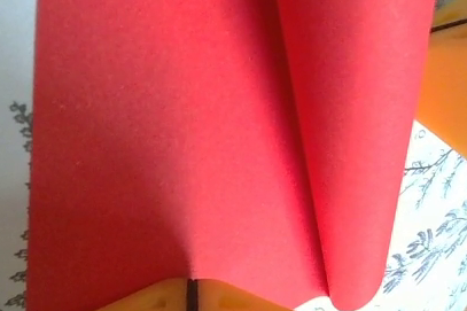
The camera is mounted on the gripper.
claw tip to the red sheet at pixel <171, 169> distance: 3.2 cm
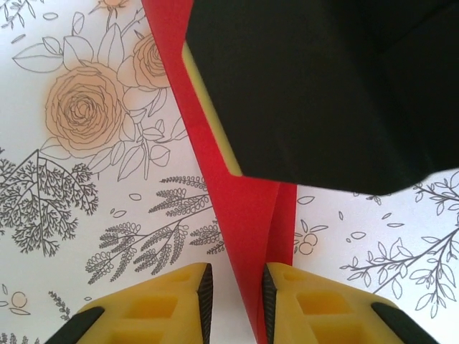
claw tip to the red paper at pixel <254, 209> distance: 2.3 cm
